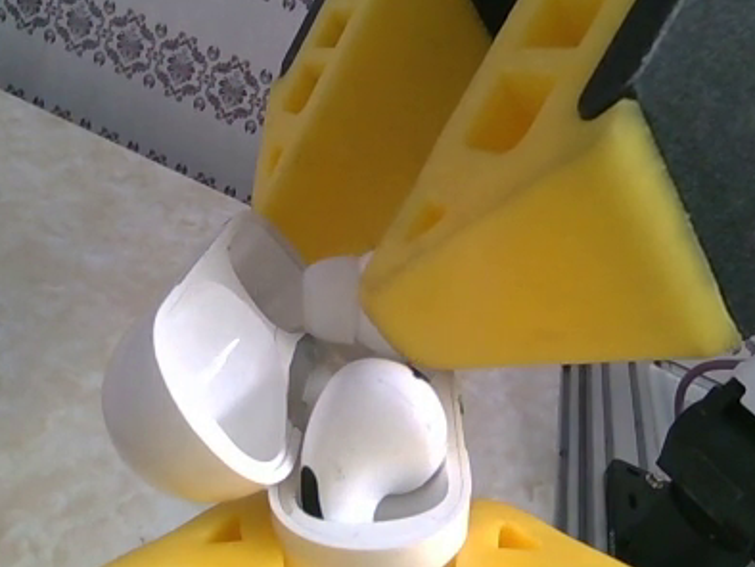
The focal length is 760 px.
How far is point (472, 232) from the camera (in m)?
0.080
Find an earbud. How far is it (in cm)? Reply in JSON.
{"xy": [374, 435], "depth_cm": 8.1}
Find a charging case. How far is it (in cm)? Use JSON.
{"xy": [213, 378], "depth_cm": 8.3}
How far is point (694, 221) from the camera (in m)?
0.075
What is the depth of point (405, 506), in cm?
8.1
